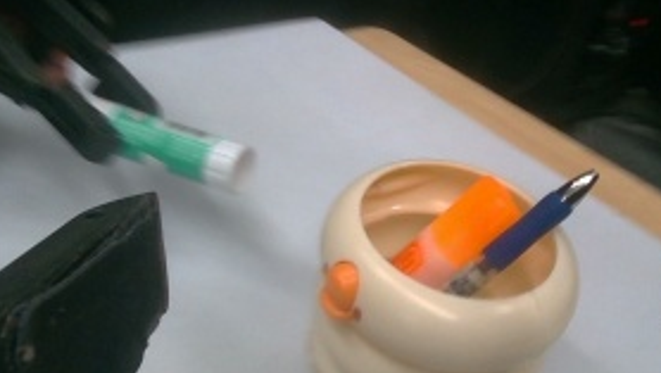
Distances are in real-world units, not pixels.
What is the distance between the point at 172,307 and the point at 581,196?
20.6cm

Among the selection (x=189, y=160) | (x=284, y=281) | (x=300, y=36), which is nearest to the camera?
(x=189, y=160)

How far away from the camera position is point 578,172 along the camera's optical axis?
0.452 m

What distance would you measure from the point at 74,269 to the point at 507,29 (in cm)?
153.5

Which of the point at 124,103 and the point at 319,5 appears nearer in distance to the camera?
the point at 124,103

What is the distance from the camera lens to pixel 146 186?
34.8 cm

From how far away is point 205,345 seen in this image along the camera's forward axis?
26.0cm

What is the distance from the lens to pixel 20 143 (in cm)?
37.0

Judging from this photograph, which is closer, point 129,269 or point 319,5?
point 129,269

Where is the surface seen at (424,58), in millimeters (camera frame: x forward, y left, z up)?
(605, -112, 152)

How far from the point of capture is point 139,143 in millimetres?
254

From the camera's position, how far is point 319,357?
0.744 feet

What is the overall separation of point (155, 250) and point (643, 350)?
292mm

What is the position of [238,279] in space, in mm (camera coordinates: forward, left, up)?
(295, 51, -52)

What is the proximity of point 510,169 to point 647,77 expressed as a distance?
5.898 ft

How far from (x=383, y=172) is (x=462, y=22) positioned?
55.35 inches

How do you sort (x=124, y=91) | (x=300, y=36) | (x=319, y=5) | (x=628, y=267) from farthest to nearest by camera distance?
(x=319, y=5), (x=300, y=36), (x=628, y=267), (x=124, y=91)

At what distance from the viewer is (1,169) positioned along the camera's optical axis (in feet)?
1.141

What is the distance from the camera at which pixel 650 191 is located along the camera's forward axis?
44.0 centimetres

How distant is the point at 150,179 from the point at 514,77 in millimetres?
1356

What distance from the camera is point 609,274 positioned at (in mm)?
325

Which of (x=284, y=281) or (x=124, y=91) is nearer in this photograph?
(x=124, y=91)

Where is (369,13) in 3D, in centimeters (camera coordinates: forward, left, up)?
(154.1, -12.0, 52.0)
